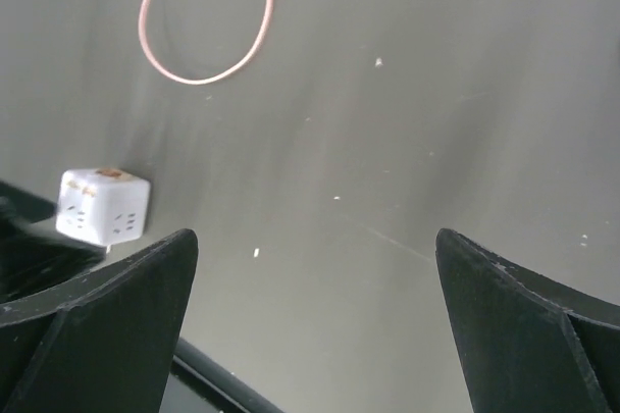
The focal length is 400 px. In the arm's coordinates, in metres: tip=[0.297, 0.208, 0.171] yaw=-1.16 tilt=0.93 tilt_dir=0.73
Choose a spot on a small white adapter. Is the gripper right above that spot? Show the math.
Small white adapter: at (103, 202)
Spot straight below the gripper: (401, 208)
Error right in the picture ~ -0.247 m
Error up in the picture ~ 0.001 m
Picture right, in the arm's axes = (cos(yaw), sin(yaw)) = (cos(-1.16), sin(-1.16)) = (0.399, -0.917)
Picture up, in the arm's axes = (-sin(yaw), cos(yaw)) = (0.917, 0.399)
Move = error right * picture right + error up * picture up = -0.247 * (0.399, -0.917) + 0.001 * (0.917, 0.399) = (-0.098, 0.227) m
New position = tip + move = (0.297, 0.208) + (-0.098, 0.227) = (0.199, 0.435) m
Length of the move = sqrt((-0.098)**2 + 0.227**2) = 0.247 m
Lined up (within 0.02 m)? 0.247 >= 0.02, so no
